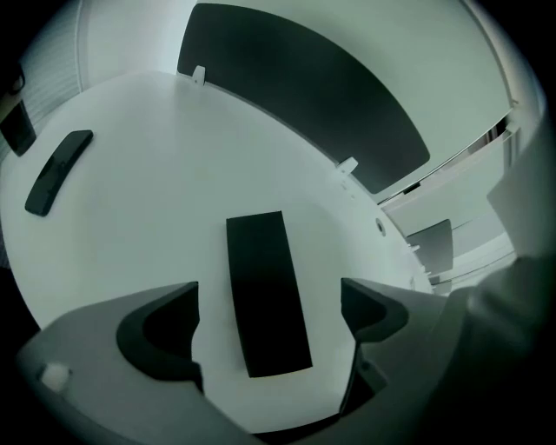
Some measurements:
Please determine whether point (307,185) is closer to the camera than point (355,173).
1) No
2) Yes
2

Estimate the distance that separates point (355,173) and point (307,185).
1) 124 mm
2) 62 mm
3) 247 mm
3

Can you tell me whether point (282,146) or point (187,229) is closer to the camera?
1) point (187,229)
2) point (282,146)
1

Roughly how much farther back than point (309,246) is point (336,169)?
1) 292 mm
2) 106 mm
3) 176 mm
3

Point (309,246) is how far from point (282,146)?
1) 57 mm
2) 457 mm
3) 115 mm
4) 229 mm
4

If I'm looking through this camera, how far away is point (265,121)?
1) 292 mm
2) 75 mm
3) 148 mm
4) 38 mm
1

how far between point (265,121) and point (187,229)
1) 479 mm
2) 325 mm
2

